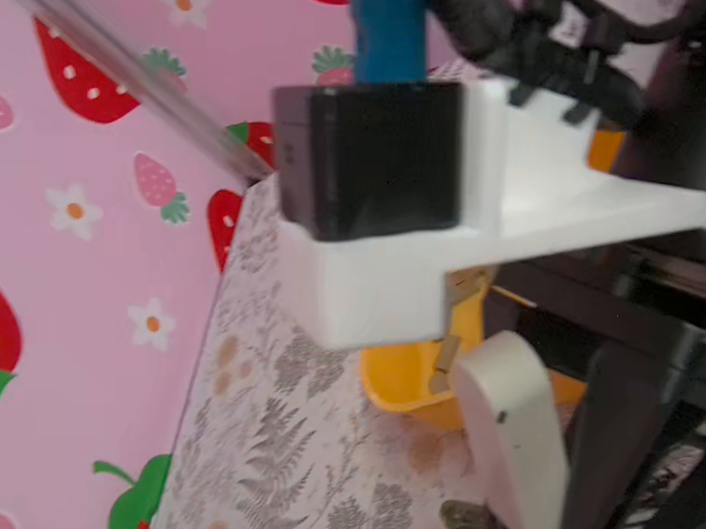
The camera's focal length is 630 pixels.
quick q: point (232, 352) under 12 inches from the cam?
no
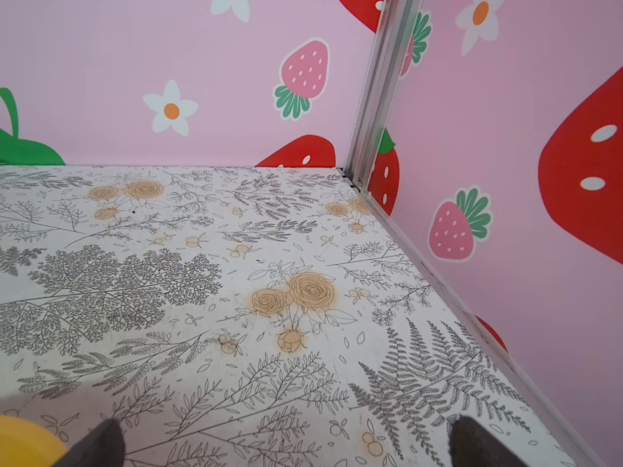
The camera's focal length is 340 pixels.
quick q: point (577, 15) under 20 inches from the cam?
yes
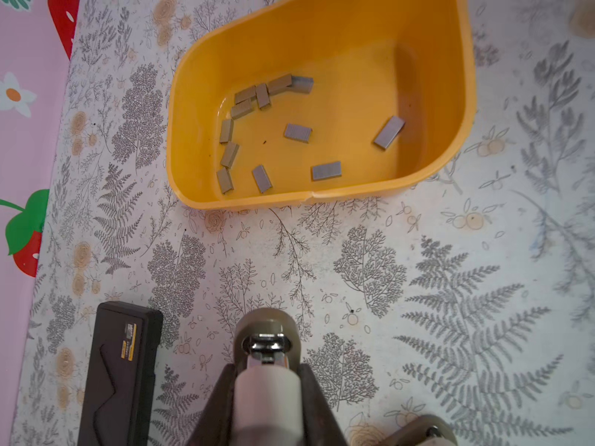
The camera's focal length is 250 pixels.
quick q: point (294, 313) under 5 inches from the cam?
no
